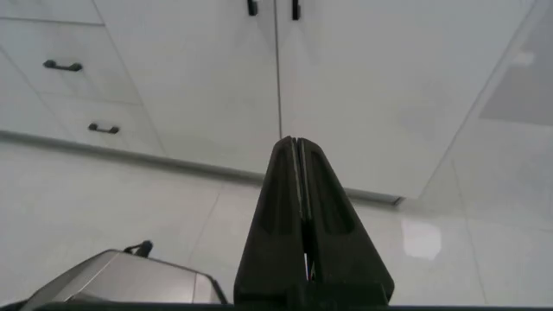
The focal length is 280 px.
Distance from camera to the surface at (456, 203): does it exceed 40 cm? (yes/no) Yes.
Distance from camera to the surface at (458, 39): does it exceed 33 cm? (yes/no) Yes.
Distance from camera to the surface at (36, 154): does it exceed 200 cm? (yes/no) No.
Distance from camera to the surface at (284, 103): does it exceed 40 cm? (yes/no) Yes.
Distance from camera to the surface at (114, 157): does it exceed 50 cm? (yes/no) Yes.
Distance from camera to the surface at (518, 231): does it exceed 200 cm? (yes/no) No.
